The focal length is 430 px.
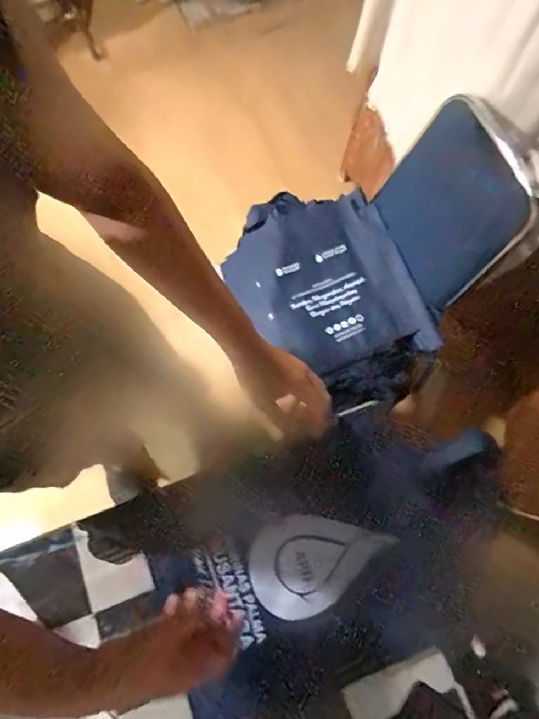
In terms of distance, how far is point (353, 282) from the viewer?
3.340 ft

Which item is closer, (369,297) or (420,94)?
(369,297)

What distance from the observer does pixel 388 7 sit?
3.686 ft

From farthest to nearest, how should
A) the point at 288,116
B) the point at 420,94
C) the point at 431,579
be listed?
the point at 288,116 → the point at 420,94 → the point at 431,579

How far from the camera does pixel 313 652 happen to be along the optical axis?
55.5 centimetres

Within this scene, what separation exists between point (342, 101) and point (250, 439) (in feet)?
5.32

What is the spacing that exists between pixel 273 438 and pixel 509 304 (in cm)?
74.0

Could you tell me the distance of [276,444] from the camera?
643 mm

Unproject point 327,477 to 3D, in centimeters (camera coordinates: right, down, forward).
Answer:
(8.4, 17.1, 62.3)

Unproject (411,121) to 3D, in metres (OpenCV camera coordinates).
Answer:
(0.471, -0.789, 1.415)

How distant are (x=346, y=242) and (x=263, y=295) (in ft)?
0.78

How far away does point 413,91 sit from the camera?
1344 millimetres

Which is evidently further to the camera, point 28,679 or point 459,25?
point 459,25

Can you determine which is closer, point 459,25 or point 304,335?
point 304,335

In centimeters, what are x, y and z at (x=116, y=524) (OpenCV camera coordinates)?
(-22.2, 24.0, 62.2)

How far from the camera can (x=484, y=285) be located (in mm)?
1066

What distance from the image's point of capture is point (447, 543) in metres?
0.58

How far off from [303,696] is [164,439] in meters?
0.38

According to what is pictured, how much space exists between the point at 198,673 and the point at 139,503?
0.757ft

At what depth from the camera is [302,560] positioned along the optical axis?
591 millimetres

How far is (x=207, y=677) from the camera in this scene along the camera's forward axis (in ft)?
1.83

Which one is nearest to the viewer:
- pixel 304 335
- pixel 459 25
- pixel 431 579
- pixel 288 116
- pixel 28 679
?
pixel 28 679

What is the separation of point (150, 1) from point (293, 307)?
2066 mm
